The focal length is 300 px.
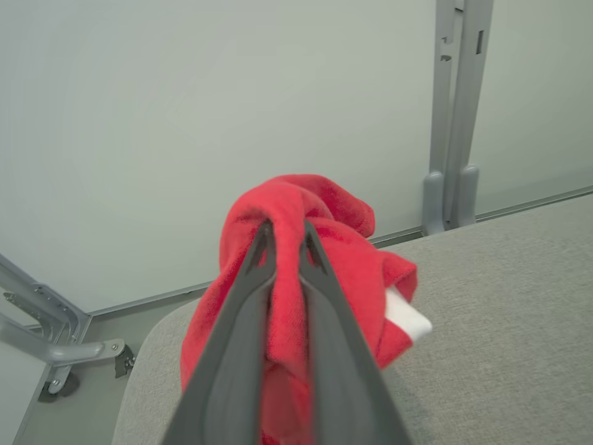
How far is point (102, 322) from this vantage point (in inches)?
32.18

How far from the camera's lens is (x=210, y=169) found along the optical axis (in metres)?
0.567

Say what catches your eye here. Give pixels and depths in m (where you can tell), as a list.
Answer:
- garment [350, 265]
- table [529, 309]: 0.291 m

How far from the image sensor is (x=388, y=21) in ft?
1.430

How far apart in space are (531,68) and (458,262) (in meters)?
0.400

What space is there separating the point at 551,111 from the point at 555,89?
0.151ft

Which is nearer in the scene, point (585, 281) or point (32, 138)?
point (585, 281)

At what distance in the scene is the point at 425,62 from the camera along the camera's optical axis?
483mm

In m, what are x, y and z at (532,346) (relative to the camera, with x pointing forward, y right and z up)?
(0.268, 0.203, -0.107)

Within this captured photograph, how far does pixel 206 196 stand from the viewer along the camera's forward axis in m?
0.609

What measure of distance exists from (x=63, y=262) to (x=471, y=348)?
829 millimetres

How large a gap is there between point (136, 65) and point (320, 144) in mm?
331

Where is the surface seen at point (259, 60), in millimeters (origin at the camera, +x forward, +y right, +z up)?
(448, -57, 249)

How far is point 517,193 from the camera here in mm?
700

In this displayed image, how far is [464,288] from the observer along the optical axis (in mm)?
323

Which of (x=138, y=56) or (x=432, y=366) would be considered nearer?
(x=432, y=366)

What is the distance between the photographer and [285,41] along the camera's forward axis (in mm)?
436

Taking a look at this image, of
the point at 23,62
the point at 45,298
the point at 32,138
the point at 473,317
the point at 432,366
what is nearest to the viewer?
the point at 432,366
